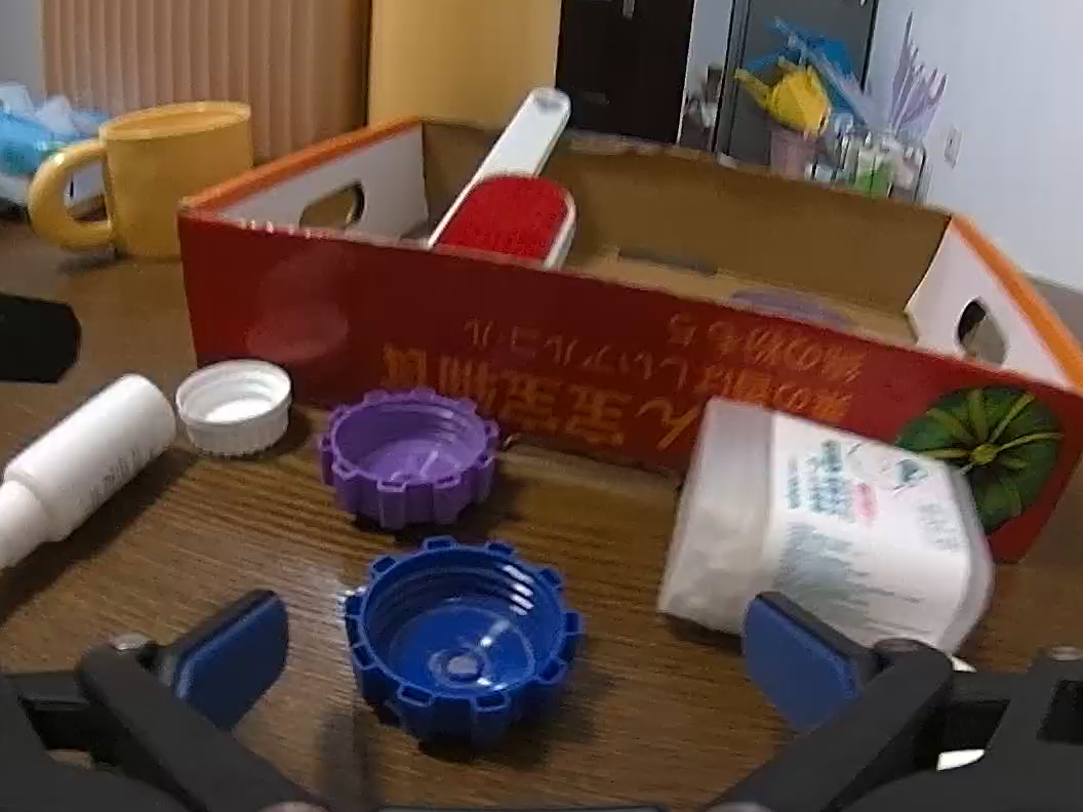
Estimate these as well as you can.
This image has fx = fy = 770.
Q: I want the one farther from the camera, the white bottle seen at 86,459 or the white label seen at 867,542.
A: That would be the white bottle.
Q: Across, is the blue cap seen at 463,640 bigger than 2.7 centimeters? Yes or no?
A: Yes.
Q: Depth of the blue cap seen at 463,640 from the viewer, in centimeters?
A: Roughly 17.8 centimeters.
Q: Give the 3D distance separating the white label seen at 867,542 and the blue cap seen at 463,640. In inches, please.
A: They're about 4.0 inches apart.
